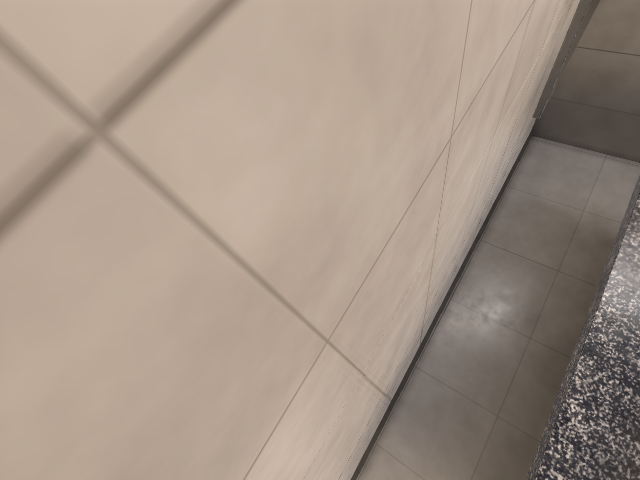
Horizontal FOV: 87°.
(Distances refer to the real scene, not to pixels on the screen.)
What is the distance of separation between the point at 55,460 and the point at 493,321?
6.172ft

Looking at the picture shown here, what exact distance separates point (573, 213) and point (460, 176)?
1.684 meters

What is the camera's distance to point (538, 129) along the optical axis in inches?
81.72

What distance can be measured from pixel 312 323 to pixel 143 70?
23.4 centimetres

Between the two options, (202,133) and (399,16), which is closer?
(202,133)

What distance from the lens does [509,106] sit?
781 mm

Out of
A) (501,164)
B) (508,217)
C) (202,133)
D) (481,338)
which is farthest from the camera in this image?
(508,217)

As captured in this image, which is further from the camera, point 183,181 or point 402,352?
point 402,352

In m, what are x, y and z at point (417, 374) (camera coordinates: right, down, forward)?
(0.484, 0.668, 1.670)

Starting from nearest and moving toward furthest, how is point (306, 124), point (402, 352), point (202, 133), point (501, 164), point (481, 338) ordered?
point (202, 133), point (306, 124), point (402, 352), point (501, 164), point (481, 338)

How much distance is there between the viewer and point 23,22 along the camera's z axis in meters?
0.072

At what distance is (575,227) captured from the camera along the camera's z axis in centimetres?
181.8

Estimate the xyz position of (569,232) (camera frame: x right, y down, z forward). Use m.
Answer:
(1.345, -0.040, 1.813)

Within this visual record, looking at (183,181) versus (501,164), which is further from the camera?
(501,164)

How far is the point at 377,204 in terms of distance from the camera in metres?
0.304

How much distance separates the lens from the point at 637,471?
0.721 metres

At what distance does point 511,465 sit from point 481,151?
4.708 feet

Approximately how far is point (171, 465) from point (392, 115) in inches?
10.62

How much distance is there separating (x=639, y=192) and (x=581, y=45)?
1.033 m

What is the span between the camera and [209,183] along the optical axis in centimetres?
13.2

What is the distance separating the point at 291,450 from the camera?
1.351 ft

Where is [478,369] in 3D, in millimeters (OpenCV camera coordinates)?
(763, 623, 1619)

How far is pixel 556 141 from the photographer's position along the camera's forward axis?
6.807ft
